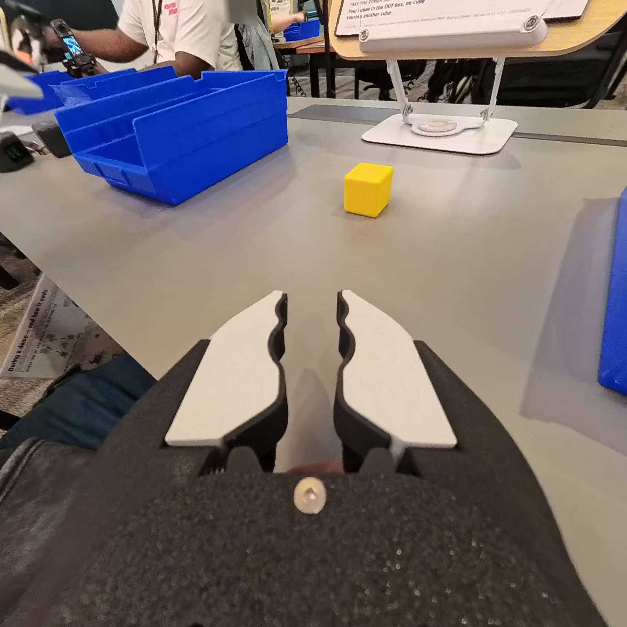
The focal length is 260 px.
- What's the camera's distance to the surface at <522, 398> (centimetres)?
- 15.6 centimetres
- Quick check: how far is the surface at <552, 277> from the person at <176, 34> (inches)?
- 58.6 inches
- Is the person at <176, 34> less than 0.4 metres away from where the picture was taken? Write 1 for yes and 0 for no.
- 0
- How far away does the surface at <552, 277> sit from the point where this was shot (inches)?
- 8.5 inches
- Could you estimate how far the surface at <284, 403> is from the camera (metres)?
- 0.074 metres
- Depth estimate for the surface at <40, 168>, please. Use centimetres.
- 56.0 centimetres
